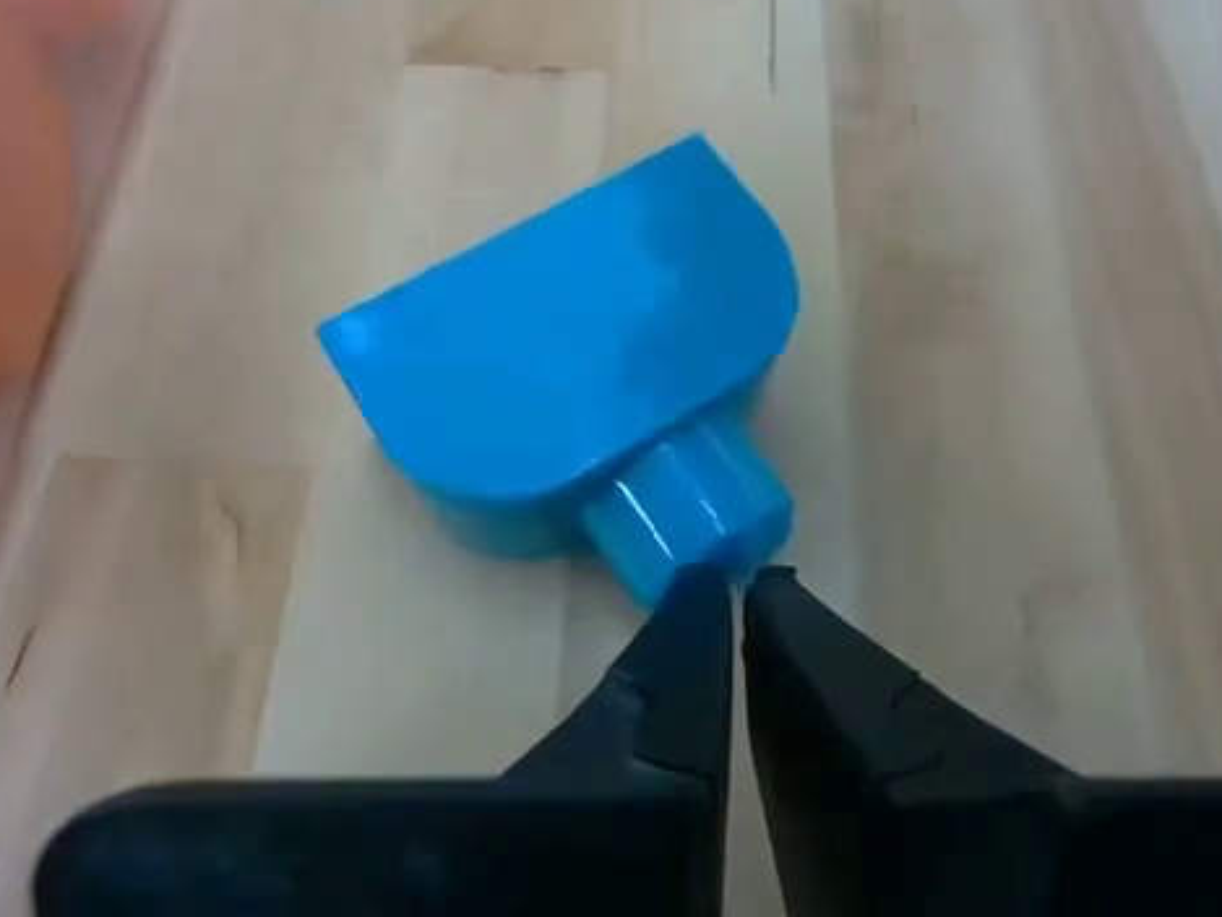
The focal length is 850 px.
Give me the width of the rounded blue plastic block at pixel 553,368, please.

5.3cm

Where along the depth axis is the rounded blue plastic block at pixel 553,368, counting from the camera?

10.8cm

